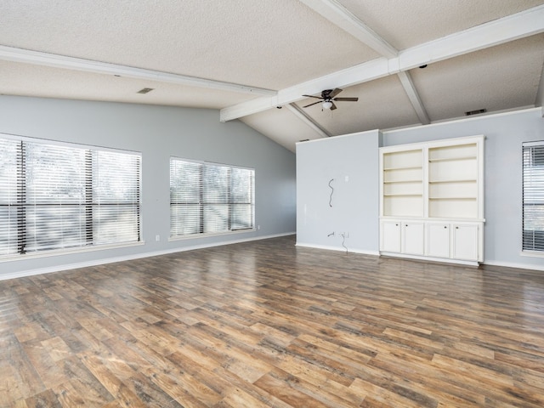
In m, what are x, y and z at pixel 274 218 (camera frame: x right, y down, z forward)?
(0.10, 0.48, 9.24)

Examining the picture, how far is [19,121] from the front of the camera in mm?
4379

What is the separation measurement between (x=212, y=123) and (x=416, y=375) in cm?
677

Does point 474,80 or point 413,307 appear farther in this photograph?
point 474,80

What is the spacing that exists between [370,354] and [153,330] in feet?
5.95

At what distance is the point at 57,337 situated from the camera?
242 cm

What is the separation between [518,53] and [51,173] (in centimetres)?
757

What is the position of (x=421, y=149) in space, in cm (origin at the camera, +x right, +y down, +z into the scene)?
(286, -105, 552)

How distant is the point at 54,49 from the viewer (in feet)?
10.4

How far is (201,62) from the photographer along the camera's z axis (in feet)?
13.6

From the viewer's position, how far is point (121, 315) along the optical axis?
2.86 metres

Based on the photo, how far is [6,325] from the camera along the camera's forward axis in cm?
267

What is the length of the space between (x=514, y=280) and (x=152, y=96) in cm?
656

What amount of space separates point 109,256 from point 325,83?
520cm

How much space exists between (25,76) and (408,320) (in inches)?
207

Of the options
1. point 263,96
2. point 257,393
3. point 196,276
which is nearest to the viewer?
point 257,393

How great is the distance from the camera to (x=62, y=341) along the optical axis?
2352 millimetres

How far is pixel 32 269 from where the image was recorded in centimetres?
455

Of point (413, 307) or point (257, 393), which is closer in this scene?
point (257, 393)

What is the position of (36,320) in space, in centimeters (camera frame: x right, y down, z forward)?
(-228, 112, 278)

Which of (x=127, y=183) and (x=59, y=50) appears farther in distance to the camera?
(x=127, y=183)

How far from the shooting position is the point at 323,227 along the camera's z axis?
687 centimetres

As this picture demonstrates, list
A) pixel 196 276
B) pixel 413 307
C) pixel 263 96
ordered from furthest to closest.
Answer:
pixel 263 96
pixel 196 276
pixel 413 307
